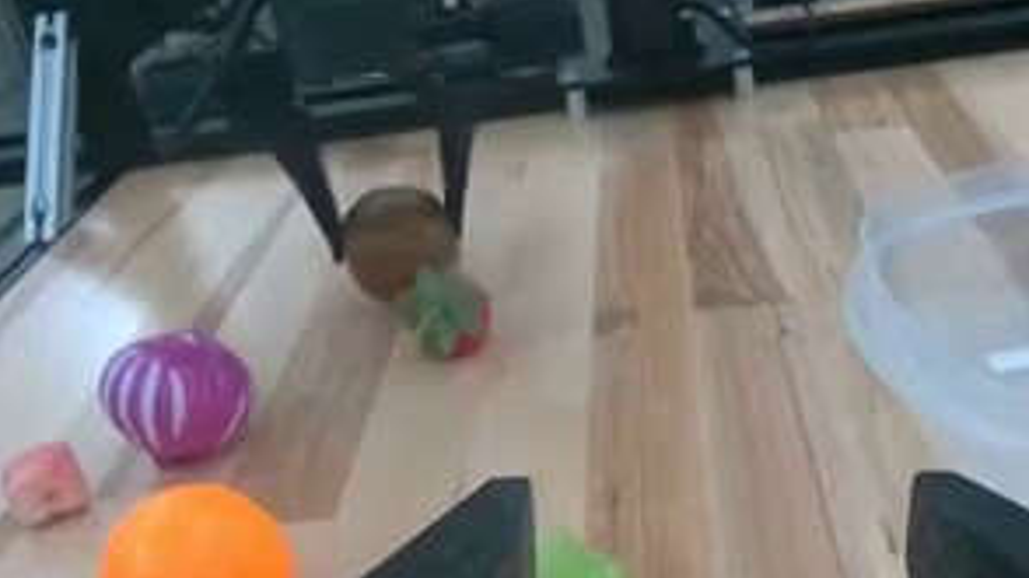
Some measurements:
the kiwi how wide
Give it in centimeters. Tell me briefly. The breadth of the kiwi is about 4.9 centimeters.
what depth is the kiwi at
Give it in centimeters. Use a full sentence. As far as I can tell, the kiwi is 49.4 centimeters from the camera.
